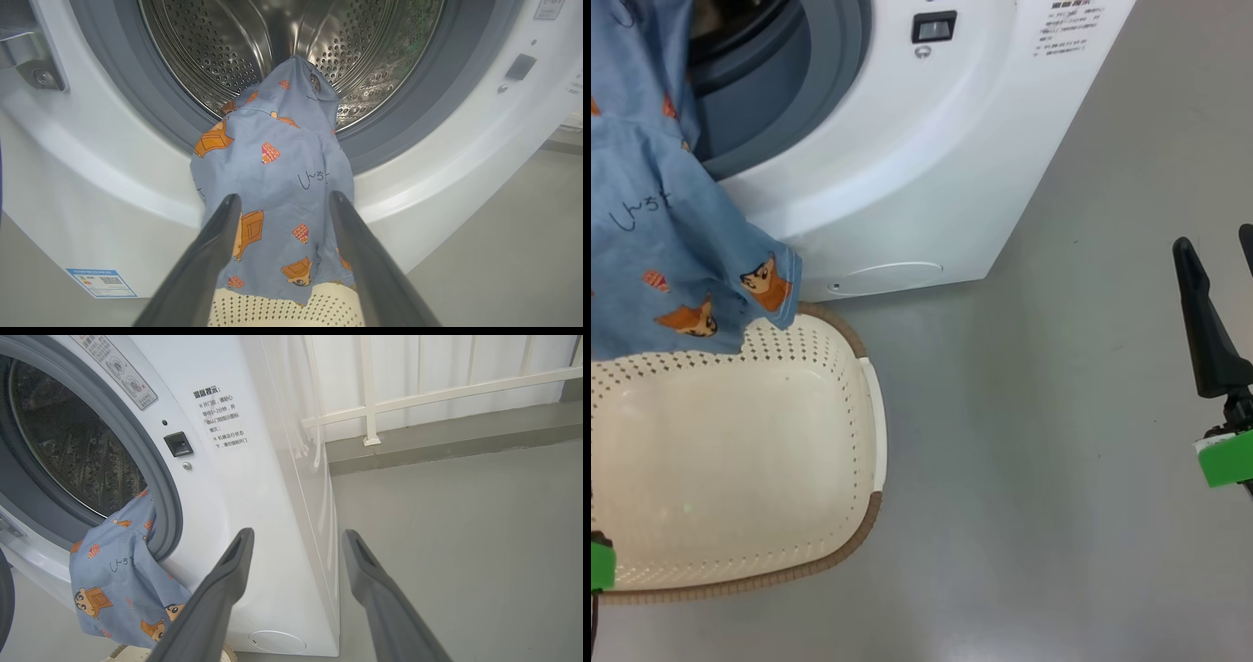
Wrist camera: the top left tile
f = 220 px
Looking at this photo, is the point at (474, 305) or the point at (135, 194) farther from where the picture was taken? the point at (474, 305)
Tell me how far into the scene the point at (64, 193) sits, measured from the camera. Use cm. roughly 20.7 cm
depth from camera for the point at (521, 169)
Use cm. roughly 23.9 cm
Compare the point at (442, 97) with the point at (310, 269): which one is closer to the camera? the point at (442, 97)
How far does the point at (365, 206) lie from the point of view of this shot? Use cm. roughly 28.1 cm
What's the length of the vector from the point at (310, 269) to the point at (64, 193)? Use cm. roughly 25.9 cm
Give me the direct distance from the point at (365, 206) to the point at (474, 305). Use cm. roughly 41.1 cm
